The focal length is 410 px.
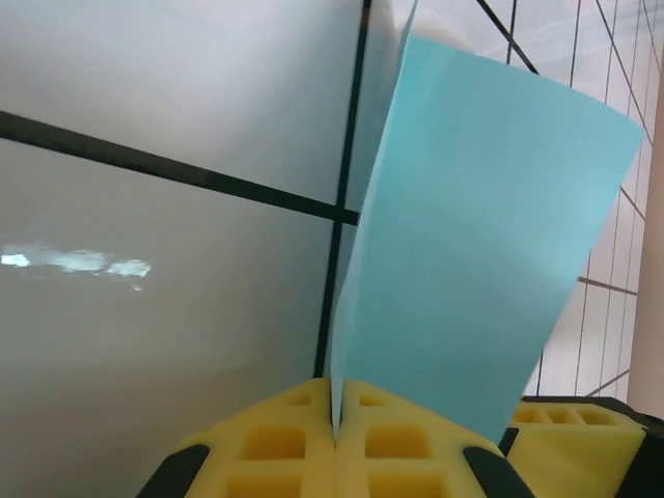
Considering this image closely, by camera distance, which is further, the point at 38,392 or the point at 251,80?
the point at 251,80

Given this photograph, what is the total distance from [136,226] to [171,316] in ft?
0.062

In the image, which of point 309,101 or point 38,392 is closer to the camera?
point 38,392

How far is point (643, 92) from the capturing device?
1.543ft

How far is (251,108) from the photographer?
9.0 cm

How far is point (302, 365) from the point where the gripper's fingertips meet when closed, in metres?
0.016

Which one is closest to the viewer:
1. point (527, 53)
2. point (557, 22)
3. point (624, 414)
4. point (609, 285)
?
point (624, 414)

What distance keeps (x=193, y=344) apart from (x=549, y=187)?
100mm

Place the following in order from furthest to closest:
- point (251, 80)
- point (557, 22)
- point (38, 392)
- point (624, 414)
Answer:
point (557, 22), point (624, 414), point (251, 80), point (38, 392)

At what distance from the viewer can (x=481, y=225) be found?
0.113 meters

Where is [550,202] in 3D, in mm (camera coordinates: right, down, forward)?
(61, -13, 113)

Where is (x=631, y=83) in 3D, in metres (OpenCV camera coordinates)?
(0.303, -0.169, 0.409)

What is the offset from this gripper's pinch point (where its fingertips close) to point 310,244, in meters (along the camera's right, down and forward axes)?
(-0.006, -0.036, 0.012)

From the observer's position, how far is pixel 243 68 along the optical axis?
0.088 meters

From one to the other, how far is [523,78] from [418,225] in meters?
0.051

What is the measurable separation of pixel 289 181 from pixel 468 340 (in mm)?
65

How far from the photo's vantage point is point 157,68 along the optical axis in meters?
0.075

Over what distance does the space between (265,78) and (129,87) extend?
0.031 meters

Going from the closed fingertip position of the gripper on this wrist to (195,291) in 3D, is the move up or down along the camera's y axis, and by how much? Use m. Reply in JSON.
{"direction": "up", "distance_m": 0.026}

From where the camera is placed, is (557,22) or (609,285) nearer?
(557,22)

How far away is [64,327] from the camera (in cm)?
6.7

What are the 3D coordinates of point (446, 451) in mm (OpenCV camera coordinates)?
(18, 31, 62)

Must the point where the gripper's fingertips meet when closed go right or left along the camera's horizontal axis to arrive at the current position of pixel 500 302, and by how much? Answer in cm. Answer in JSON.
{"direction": "right", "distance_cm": 4.5}

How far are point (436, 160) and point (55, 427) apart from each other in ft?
0.342

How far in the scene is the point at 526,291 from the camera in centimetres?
11.3

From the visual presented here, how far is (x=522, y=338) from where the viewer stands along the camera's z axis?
0.113 meters

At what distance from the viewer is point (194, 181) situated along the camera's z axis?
82mm
